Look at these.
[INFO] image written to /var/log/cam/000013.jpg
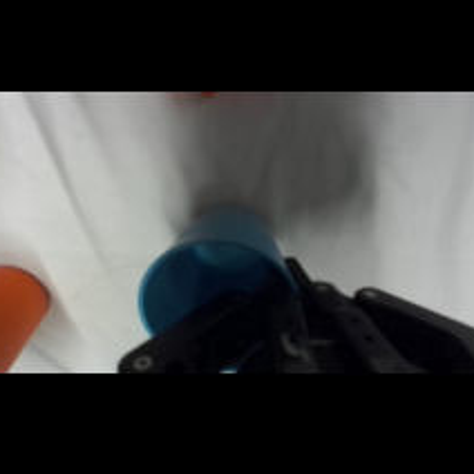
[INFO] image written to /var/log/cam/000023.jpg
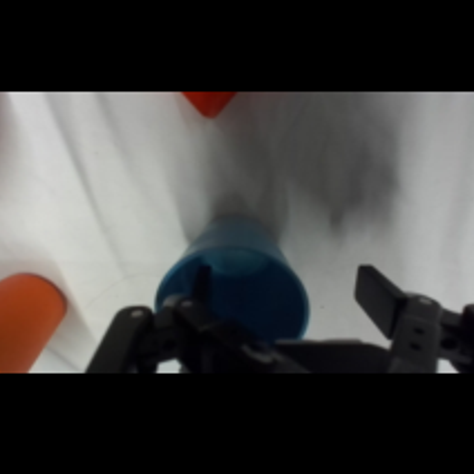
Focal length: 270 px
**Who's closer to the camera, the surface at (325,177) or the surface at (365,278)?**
the surface at (365,278)

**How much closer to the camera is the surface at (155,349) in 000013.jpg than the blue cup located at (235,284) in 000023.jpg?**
0.114 meters

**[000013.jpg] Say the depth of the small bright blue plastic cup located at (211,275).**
0.195 meters

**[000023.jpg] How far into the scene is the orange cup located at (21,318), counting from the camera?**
0.192 meters

